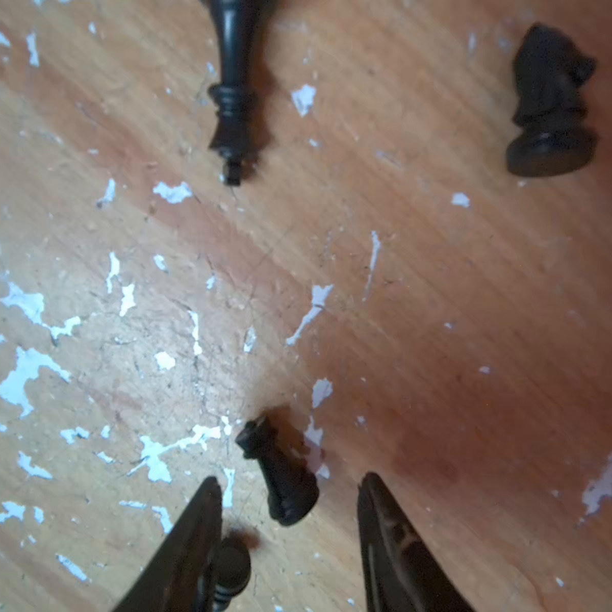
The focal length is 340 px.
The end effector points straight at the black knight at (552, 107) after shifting 2.4 inches right and 3.5 inches up.
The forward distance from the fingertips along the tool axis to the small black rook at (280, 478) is 0.3 inches.
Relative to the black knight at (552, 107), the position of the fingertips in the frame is lower.
